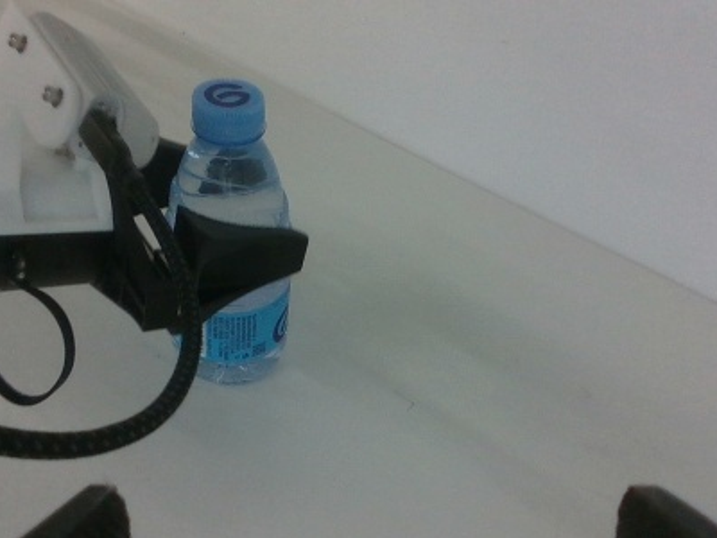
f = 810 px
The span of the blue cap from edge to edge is 3.0 cm.
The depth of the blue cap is 34.0 cm.
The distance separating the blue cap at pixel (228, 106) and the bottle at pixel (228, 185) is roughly 3.4 cm.
